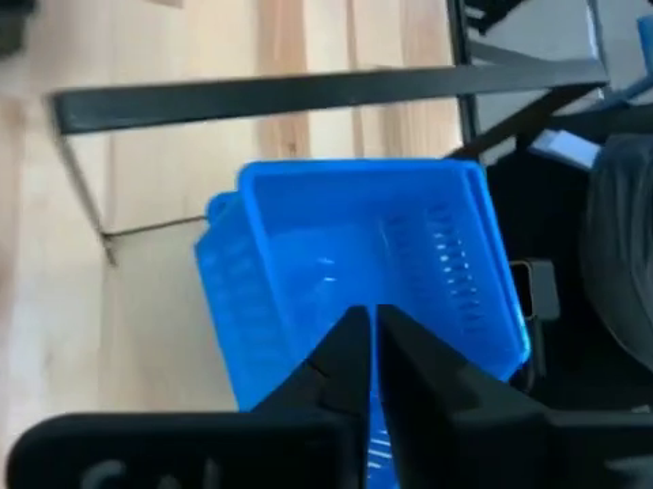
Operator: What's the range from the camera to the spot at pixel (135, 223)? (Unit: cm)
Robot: 27.3cm
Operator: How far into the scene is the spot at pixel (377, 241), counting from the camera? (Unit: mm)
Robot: 268mm
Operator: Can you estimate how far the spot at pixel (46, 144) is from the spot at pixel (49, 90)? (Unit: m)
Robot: 0.035m
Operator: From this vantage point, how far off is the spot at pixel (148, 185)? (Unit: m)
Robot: 0.280m
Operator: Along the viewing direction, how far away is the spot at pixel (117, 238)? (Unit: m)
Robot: 0.268m
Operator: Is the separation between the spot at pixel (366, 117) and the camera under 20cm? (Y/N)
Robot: N
